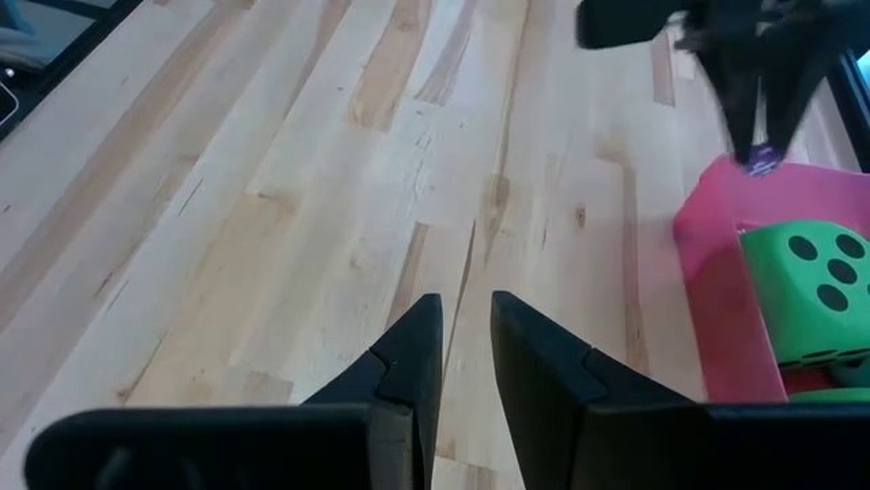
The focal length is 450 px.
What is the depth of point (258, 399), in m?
0.262
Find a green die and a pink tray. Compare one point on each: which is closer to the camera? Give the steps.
Green die: pixel (808, 256), depth ≈ 26.2 cm
Pink tray: pixel (726, 217), depth ≈ 30.8 cm
Comparison: 26.2 < 30.8
Closer to the camera: green die
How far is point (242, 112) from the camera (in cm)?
37.3
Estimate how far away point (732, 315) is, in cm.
28.1
